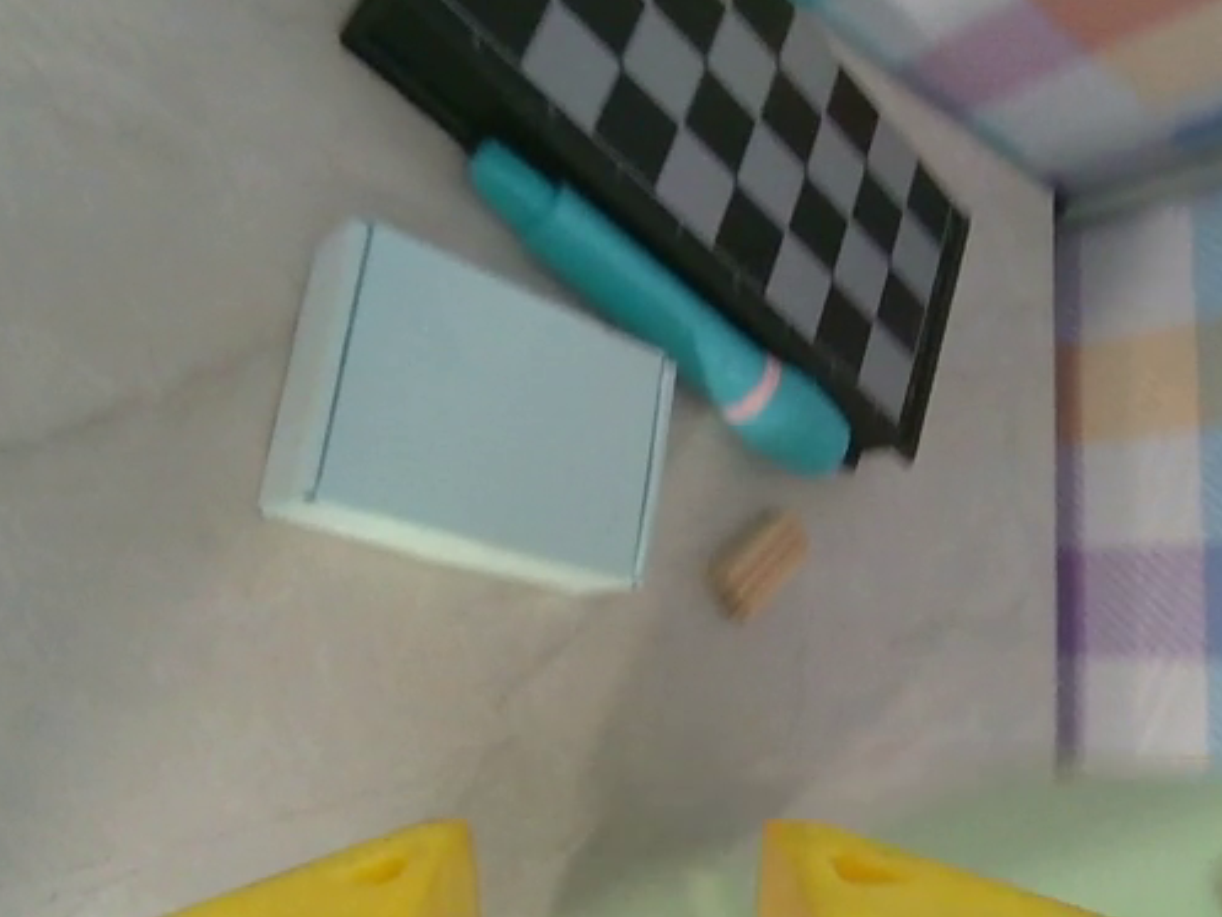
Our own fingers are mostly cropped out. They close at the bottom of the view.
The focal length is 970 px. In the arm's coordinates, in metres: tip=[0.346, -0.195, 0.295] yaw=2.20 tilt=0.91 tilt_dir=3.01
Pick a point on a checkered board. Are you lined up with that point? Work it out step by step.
Checkered board: pixel (699, 136)
Where the gripper would land, going straight down: (28, 728)
Error right in the picture ≈ 0.245 m
Error up in the picture ≈ 0.261 m
Picture right, in the arm's axes = (cos(yaw), sin(yaw)) = (cos(2.20), sin(2.20)) = (-0.589, 0.808)
Picture up, in the arm's axes = (-sin(yaw), cos(yaw)) = (-0.808, -0.589)
Move = error right * picture right + error up * picture up = 0.245 * (-0.589, 0.808) + 0.261 * (-0.808, -0.589) = (-0.355, 0.044) m
Goal = tip + move = (0.346, -0.195) + (-0.355, 0.044) = (-0.009, -0.151) m
Distance to move = sqrt((-0.355)^2 + 0.044^2) = 0.358 m
Lined up (within 0.02 m)? 0.358 >= 0.02, so no
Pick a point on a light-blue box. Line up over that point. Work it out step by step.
Light-blue box: pixel (473, 406)
Where the gripper would land, going straight down: (28, 728)
Error right in the picture ≈ 0.130 m
Error up in the picture ≈ 0.113 m
Picture right, in the arm's axes = (cos(yaw), sin(yaw)) = (cos(2.20), sin(2.20)) = (-0.589, 0.808)
Picture up, in the arm's axes = (-sin(yaw), cos(yaw)) = (-0.808, -0.589)
Move = error right * picture right + error up * picture up = 0.130 * (-0.589, 0.808) + 0.113 * (-0.808, -0.589) = (-0.168, 0.038) m
Goal = tip + move = (0.346, -0.195) + (-0.168, 0.038) = (0.178, -0.157) m
Distance to move = sqrt((-0.168)^2 + 0.038^2) = 0.172 m
Lined up already (within 0.02 m)? 0.172 >= 0.02, so no
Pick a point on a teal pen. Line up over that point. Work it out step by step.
Teal pen: pixel (650, 308)
Where the gripper would land, going straight down: (28, 728)
Error right in the picture ≈ 0.227 m
Error up in the picture ≈ 0.176 m
Picture right, in the arm's axes = (cos(yaw), sin(yaw)) = (cos(2.20), sin(2.20)) = (-0.589, 0.808)
Picture up, in the arm's axes = (-sin(yaw), cos(yaw)) = (-0.808, -0.589)
Move = error right * picture right + error up * picture up = 0.227 * (-0.589, 0.808) + 0.176 * (-0.808, -0.589) = (-0.276, 0.080) m
Goal = tip + move = (0.346, -0.195) + (-0.276, 0.080) = (0.070, -0.115) m
Distance to move = sqrt((-0.276)^2 + 0.080^2) = 0.287 m
Lined up already (within 0.02 m)? 0.287 >= 0.02, so no
